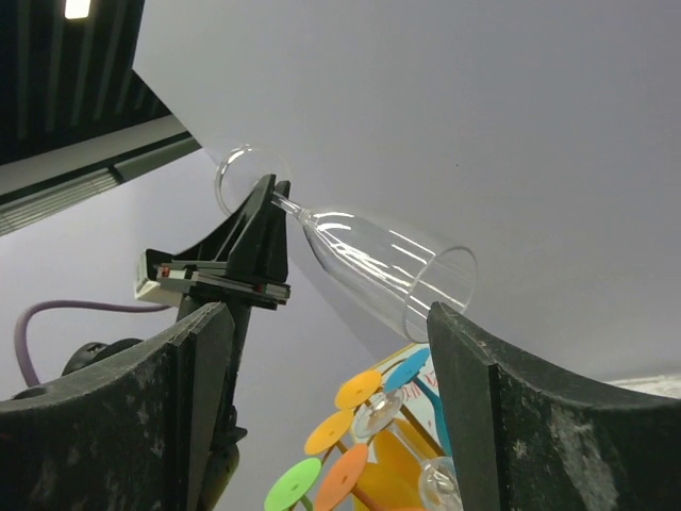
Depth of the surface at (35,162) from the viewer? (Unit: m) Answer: I'd say 2.557 m.
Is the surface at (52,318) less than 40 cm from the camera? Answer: no
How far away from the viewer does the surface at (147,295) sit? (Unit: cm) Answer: 37.0 cm or so.
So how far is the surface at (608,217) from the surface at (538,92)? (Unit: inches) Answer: About 8.5 in, straight-line.
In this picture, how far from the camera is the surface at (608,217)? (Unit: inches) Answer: Its depth is about 24.5 in.
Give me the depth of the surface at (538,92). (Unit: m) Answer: 0.582 m, roughly.
